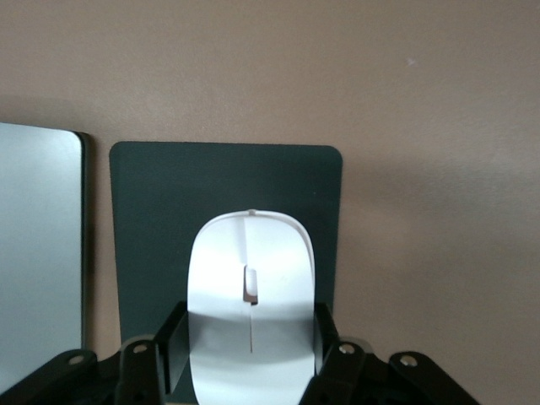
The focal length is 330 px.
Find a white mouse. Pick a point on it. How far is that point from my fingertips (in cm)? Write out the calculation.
Where the fingertips would meet: pixel (252, 329), depth ≈ 16.4 cm
White mouse: pixel (251, 269), depth ≈ 14.3 cm
Forward = object depth − fingertip depth = 14.3 − 16.4 = -2.1 cm
Right of the fingertips ≈ 0.1 cm
Down from the fingertips ≈ -3.5 cm
Straight-line distance = √(forward² + right² + down²) = √((-2.1)² + 0.1² + (-3.5)²) = 4.1 cm
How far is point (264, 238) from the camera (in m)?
0.143
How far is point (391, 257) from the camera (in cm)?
23.3
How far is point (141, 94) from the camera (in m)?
0.220
